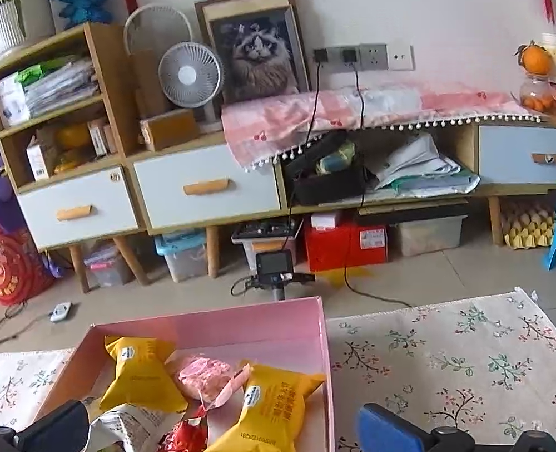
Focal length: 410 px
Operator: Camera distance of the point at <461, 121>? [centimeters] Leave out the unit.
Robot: 98.0
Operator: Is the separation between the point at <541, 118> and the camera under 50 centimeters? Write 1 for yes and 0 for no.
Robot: 0
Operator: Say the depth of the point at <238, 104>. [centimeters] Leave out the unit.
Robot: 115.8
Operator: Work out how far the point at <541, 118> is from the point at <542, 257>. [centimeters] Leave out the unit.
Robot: 40.4
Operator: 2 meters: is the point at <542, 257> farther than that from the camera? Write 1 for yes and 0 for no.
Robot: 0
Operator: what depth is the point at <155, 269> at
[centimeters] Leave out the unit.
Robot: 126.6
